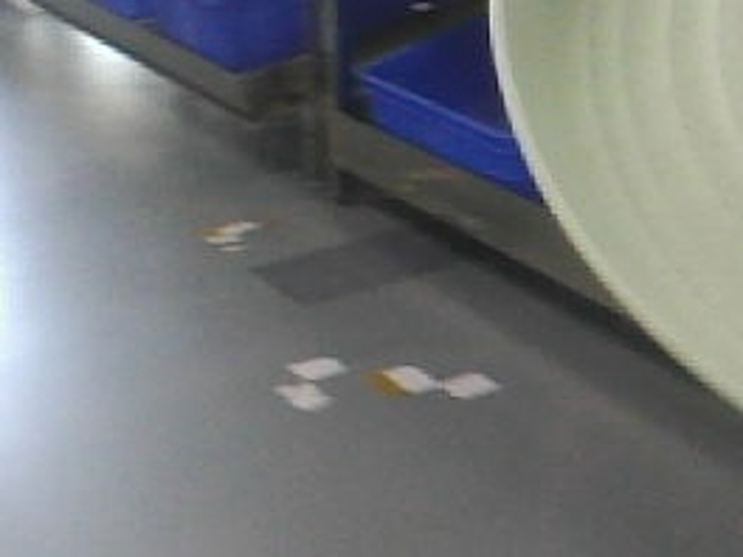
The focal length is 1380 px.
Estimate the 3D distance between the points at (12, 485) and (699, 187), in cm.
156.9
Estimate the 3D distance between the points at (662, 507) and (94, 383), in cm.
79.9
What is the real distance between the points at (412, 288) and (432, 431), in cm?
48.0
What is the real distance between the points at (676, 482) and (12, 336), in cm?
102.2
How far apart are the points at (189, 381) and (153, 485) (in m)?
0.244
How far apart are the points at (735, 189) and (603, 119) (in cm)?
2.7
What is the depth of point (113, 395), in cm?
193.3
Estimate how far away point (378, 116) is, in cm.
231.2
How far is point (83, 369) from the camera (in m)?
2.008
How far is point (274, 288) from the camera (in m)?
2.254
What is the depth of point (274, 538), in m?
1.626
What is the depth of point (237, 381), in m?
1.952
